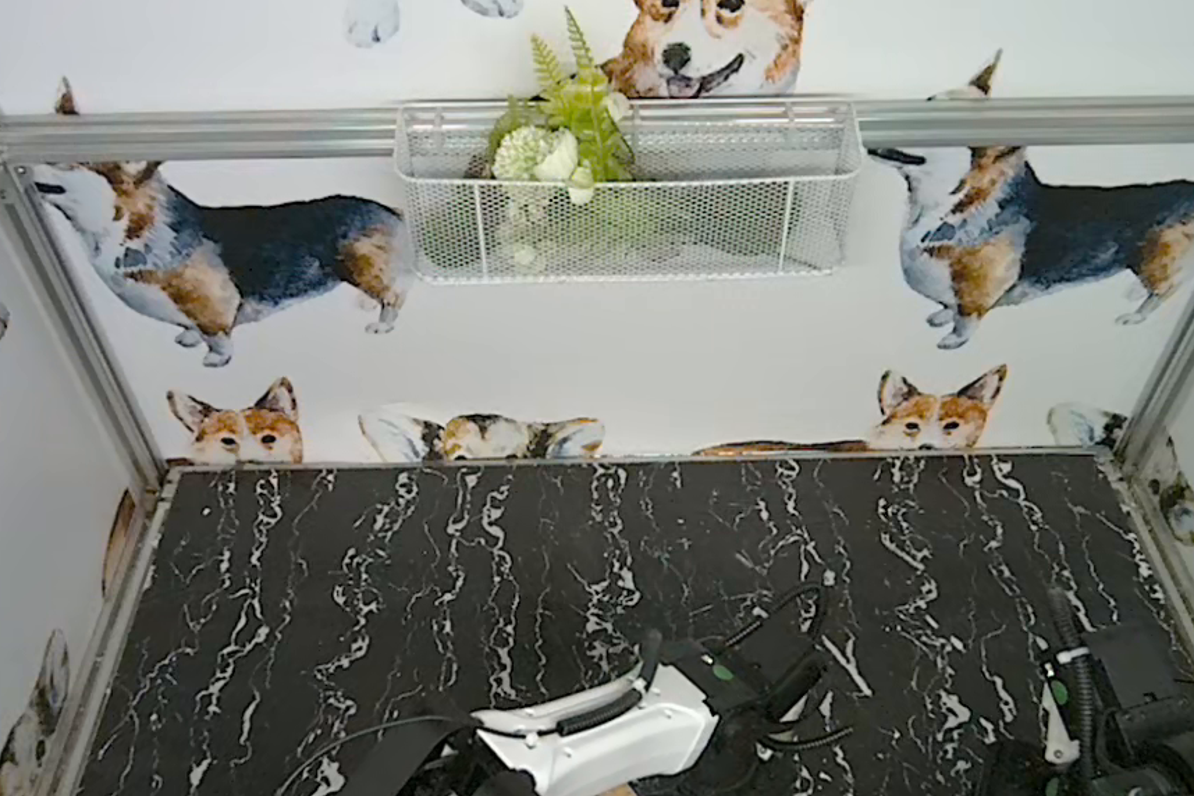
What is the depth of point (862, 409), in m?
1.247
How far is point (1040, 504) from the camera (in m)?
1.202
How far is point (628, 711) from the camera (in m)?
0.628
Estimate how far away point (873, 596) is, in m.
1.119
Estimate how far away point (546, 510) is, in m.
1.202
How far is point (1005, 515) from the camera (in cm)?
119.5
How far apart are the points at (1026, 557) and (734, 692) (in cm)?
59.9
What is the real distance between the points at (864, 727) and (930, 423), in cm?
43.1
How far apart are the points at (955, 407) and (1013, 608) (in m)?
0.269
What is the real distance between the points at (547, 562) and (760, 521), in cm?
24.9
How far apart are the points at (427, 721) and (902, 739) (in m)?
0.599
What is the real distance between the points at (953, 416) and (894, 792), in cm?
50.3
